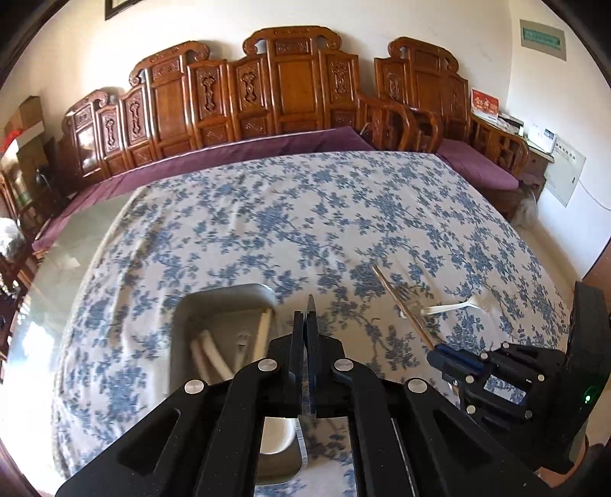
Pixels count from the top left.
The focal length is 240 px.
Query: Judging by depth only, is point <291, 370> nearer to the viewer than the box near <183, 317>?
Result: Yep.
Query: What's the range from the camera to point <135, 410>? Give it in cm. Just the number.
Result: 19
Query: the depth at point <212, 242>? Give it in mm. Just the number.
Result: 385
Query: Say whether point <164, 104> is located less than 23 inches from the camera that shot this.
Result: Nope.
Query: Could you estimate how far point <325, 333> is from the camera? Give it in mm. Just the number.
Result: 273
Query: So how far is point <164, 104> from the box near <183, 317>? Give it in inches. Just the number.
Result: 52
